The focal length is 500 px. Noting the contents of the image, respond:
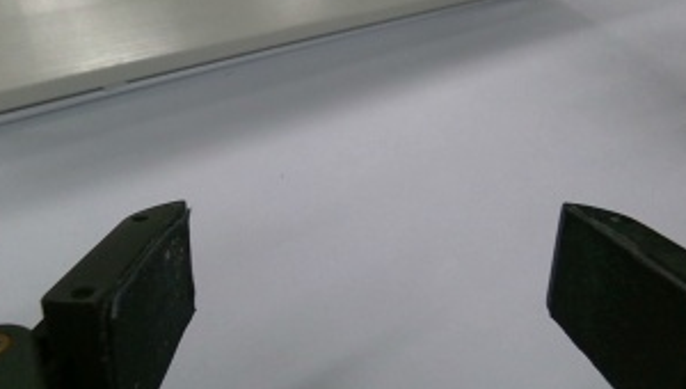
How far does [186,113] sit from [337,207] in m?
0.083

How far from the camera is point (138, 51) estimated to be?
0.225 metres

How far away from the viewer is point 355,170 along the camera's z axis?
0.714 ft

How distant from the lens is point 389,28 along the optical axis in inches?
12.25

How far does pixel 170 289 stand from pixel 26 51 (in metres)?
0.183

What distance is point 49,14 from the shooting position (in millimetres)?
234

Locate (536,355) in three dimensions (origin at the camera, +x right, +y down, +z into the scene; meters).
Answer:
(0.066, 0.056, 0.170)

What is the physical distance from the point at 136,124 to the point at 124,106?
14 millimetres

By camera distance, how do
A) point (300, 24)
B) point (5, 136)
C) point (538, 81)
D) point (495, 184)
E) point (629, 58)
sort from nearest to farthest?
point (5, 136) → point (495, 184) → point (300, 24) → point (538, 81) → point (629, 58)

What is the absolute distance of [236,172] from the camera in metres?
0.203

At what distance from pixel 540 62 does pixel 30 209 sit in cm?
28.8

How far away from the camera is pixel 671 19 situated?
1.318 ft

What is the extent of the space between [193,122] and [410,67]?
0.129m

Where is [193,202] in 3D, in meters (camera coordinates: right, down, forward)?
(-0.058, 0.003, 0.188)

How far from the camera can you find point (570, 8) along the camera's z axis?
38.5 centimetres

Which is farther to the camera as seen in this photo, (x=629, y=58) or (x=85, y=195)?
(x=629, y=58)

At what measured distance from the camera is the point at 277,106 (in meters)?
0.238

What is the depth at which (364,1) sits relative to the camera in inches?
11.88

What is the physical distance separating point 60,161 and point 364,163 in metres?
0.124

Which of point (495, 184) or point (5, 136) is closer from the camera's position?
point (5, 136)

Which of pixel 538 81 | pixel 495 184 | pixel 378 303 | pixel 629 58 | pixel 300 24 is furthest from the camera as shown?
pixel 629 58

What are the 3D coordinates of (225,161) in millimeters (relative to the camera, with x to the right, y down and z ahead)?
(-49, -14, 207)
